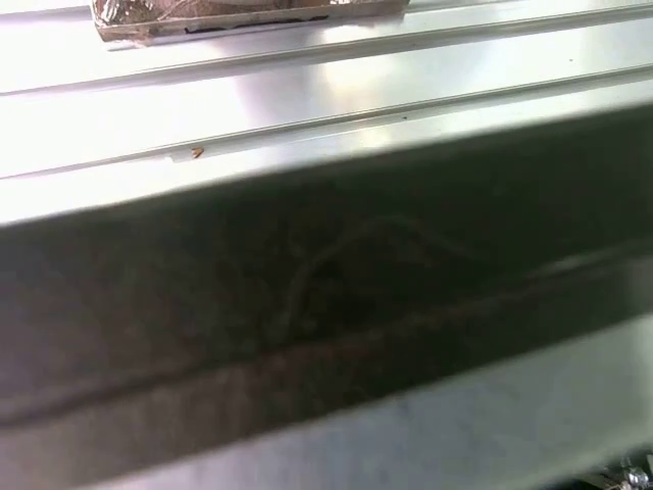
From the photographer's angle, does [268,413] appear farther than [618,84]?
No

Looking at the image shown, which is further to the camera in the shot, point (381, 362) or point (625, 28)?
point (625, 28)

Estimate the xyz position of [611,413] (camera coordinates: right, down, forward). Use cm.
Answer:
(13.2, 7.6, 18.4)

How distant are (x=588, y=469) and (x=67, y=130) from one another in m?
0.281

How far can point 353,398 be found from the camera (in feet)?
0.535

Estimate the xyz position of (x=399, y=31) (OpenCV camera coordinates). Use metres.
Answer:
(0.041, -0.122, 0.223)

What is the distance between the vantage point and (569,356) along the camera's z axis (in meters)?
0.182

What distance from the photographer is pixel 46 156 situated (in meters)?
0.182

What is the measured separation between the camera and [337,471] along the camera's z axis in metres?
0.156

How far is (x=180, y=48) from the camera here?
0.658ft

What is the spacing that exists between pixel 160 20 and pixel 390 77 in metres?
0.120

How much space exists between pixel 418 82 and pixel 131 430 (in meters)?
0.217

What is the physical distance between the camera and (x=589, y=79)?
0.245 meters

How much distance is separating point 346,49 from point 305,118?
0.046m

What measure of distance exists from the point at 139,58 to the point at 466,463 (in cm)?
23.8

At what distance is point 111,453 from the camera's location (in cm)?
14.6

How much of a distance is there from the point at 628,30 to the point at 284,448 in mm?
317

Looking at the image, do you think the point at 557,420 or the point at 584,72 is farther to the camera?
the point at 584,72

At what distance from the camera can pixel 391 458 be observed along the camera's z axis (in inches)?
6.31

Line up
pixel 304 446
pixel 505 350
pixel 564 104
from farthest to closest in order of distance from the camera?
pixel 564 104, pixel 505 350, pixel 304 446

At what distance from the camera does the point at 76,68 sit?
0.188 m

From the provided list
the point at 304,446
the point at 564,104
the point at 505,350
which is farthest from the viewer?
the point at 564,104

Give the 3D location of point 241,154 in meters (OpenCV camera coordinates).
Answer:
(-0.043, -0.048, 0.204)
